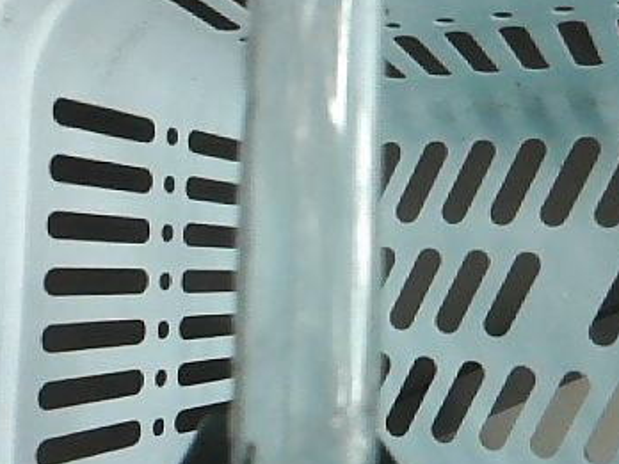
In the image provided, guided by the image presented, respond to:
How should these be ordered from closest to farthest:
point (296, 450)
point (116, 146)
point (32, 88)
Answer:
point (296, 450) < point (32, 88) < point (116, 146)

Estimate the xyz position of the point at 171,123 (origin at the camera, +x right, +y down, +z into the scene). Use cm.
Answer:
(-4.7, -3.7, 29.9)

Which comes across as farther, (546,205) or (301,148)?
(546,205)

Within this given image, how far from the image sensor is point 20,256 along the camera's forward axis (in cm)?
24.8

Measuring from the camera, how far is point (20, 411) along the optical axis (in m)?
0.25

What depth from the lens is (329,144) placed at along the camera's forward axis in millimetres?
89

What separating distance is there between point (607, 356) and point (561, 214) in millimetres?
52

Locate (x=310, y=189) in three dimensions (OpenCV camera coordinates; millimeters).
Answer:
(0, -4, 89)

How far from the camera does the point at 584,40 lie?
26.5 cm

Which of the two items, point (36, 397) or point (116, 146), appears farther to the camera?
point (116, 146)

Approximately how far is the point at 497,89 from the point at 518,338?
0.291 ft

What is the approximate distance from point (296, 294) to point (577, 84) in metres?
0.23

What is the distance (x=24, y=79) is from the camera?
0.24 metres

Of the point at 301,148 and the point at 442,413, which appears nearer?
the point at 301,148

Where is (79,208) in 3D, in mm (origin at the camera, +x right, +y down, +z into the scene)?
(-71, -7, 269)

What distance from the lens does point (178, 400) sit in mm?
309

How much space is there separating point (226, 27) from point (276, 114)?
0.20 m

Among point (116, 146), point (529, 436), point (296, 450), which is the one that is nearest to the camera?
point (296, 450)

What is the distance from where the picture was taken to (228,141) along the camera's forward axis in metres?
0.33

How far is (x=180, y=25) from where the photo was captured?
27.2 centimetres

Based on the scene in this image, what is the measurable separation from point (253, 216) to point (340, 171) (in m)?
0.01

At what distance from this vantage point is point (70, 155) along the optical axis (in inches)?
10.41

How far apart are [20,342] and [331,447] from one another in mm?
188
